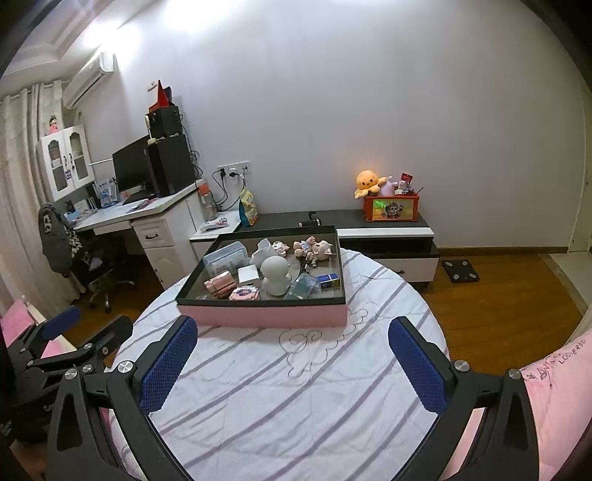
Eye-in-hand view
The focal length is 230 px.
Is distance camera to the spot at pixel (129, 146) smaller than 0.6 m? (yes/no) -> No.
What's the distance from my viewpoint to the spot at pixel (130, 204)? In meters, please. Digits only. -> 1.41
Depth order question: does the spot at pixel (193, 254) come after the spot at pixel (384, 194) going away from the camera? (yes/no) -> Yes.
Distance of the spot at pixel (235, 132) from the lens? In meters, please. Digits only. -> 1.33
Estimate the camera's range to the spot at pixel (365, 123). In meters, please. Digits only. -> 1.18
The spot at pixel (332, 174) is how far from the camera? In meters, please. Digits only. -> 1.39
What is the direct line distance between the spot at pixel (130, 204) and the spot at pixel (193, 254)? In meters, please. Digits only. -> 0.71
